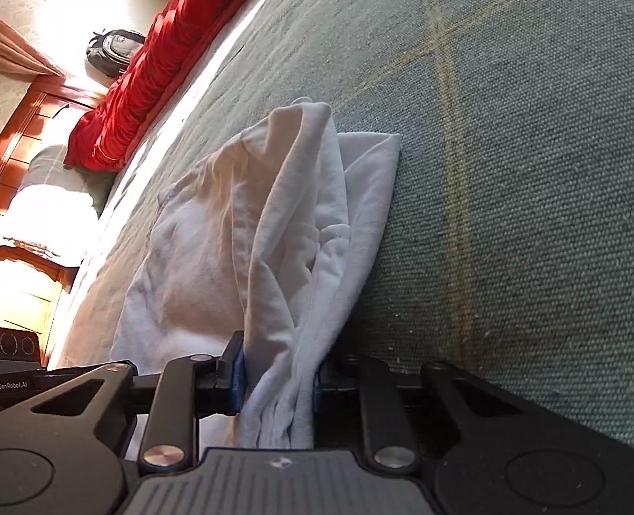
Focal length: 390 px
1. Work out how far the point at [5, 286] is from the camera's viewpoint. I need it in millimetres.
Estimated at 1067 millimetres.
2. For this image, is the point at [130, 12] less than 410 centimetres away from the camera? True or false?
true
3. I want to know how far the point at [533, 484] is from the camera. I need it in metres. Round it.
Its depth is about 0.05 metres.
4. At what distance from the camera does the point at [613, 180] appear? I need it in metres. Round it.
Somewhere near 0.07 metres.
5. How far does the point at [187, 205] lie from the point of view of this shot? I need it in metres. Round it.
Depth: 0.24 metres.
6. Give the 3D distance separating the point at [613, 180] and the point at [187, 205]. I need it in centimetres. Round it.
Roughly 22 centimetres in a straight line.
